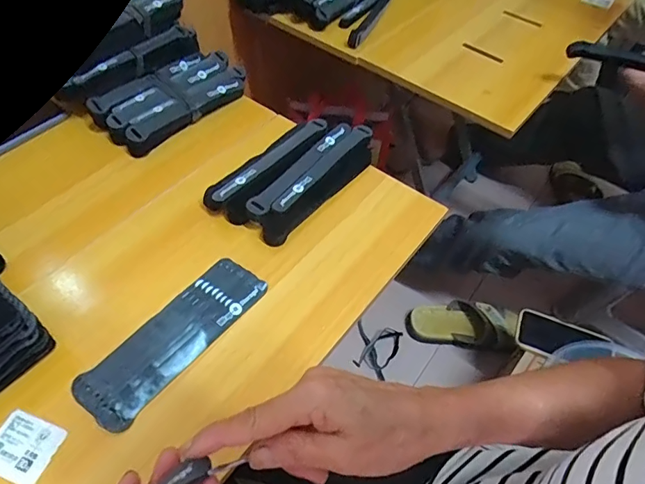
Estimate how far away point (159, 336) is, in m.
0.449
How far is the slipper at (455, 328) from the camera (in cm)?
99.9
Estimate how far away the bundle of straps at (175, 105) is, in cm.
65.7
